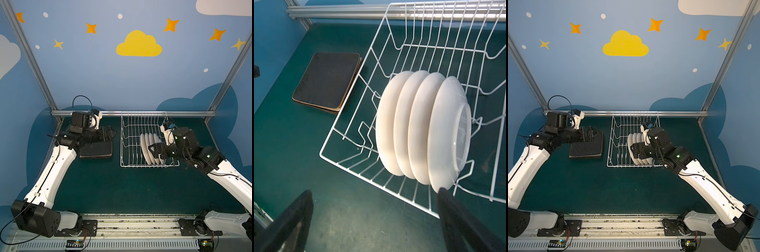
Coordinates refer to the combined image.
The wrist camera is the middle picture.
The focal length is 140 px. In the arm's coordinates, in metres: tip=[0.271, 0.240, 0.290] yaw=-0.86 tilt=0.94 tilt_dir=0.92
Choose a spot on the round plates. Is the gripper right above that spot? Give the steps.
Round plates: pixel (419, 128)
Spot straight below the gripper: (402, 189)
Gap right in the image ≈ 0.045 m
Gap up in the image ≈ 0.076 m
Image right, in the arm's axes = (cos(yaw), sin(yaw)) = (cos(-0.86), sin(-0.86)) = (0.652, -0.758)
Image up, in the arm's axes = (-sin(yaw), cos(yaw)) = (0.758, 0.652)
Move = gap right × image right + gap up × image up = 0.045 × (0.652, -0.758) + 0.076 × (0.758, 0.652) = (0.087, 0.015) m
Target = tip + move = (0.271, 0.240) + (0.087, 0.015) = (0.358, 0.255) m
Distance to move = √(0.087² + 0.015²) = 0.088 m
Lined up (within 0.02 m)? 0.088 ≥ 0.02, so no
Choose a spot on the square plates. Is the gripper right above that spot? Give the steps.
Square plates: pixel (327, 82)
Spot straight below the gripper: (402, 189)
Gap right in the image ≈ -0.217 m
Gap up in the image ≈ 0.307 m
Image right, in the arm's axes = (cos(yaw), sin(yaw)) = (cos(-0.86), sin(-0.86)) = (0.652, -0.758)
Image up, in the arm's axes = (-sin(yaw), cos(yaw)) = (0.758, 0.652)
Move = gap right × image right + gap up × image up = -0.217 × (0.652, -0.758) + 0.307 × (0.758, 0.652) = (0.091, 0.365) m
Target = tip + move = (0.271, 0.240) + (0.091, 0.365) = (0.362, 0.605) m
Distance to move = √(0.091² + 0.365²) = 0.376 m
Lined up (within 0.02 m)? 0.376 ≥ 0.02, so no
